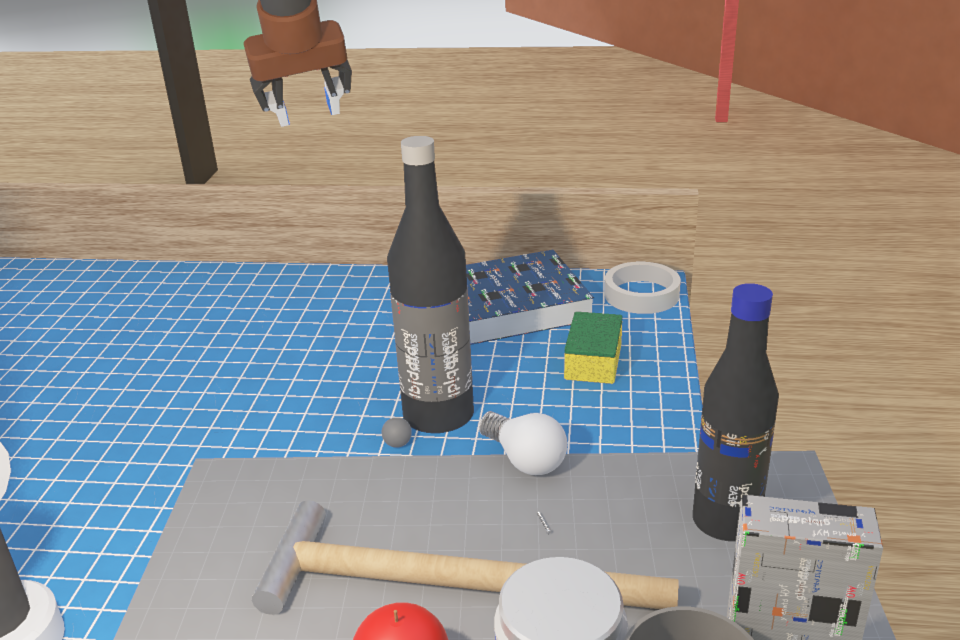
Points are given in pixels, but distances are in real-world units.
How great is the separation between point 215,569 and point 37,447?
294 millimetres

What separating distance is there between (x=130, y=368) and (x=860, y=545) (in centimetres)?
83.9

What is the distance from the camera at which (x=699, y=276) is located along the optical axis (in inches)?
110.69

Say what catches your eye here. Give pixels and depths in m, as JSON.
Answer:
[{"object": "bulb", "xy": [528, 440], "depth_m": 0.891}, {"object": "bottle", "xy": [429, 302], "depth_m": 0.910}]

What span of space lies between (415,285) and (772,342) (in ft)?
5.857

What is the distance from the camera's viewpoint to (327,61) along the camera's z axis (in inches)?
39.28

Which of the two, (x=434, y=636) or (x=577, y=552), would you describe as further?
(x=577, y=552)

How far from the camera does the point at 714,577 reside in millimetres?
801

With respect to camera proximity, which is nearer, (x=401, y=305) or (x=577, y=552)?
(x=577, y=552)

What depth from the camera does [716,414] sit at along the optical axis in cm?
78.1

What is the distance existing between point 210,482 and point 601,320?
458 mm

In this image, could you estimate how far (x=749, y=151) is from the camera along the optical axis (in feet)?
11.994

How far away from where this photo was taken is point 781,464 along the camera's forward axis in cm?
92.2

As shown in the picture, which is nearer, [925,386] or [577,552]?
[577,552]

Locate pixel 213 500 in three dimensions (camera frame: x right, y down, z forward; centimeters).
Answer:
(-25.3, 17.1, 91.1)

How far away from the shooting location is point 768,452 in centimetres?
80.0

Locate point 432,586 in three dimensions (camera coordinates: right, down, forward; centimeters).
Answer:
(-4.0, 22.4, 80.5)

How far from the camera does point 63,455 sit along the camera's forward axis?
98.3cm
